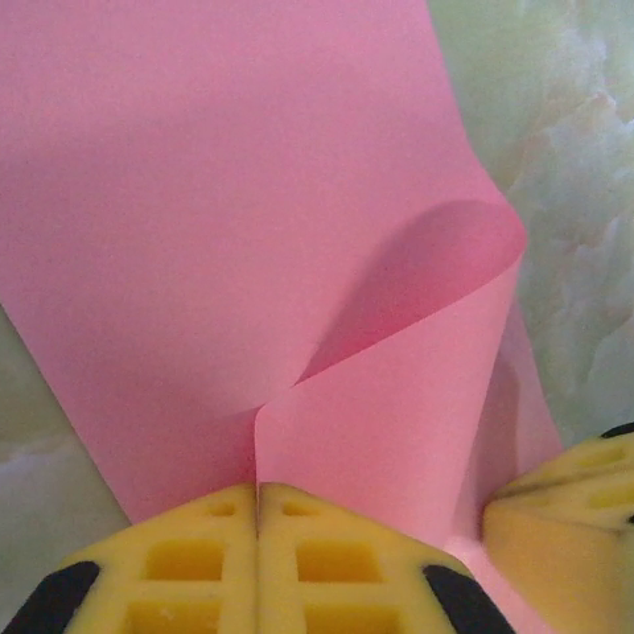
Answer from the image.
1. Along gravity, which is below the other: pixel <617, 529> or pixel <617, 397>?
Pixel <617, 397>.
